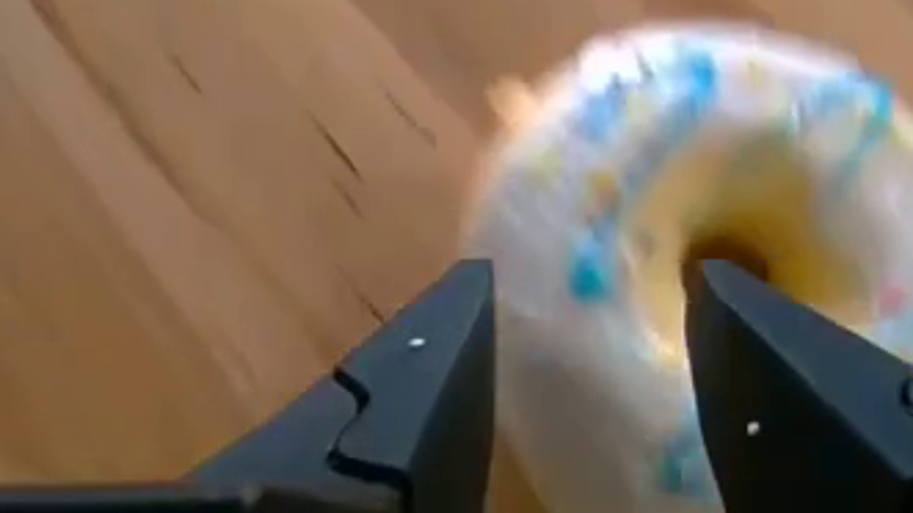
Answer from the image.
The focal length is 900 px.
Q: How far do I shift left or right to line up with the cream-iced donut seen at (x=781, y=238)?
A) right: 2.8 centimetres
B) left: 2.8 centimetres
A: A
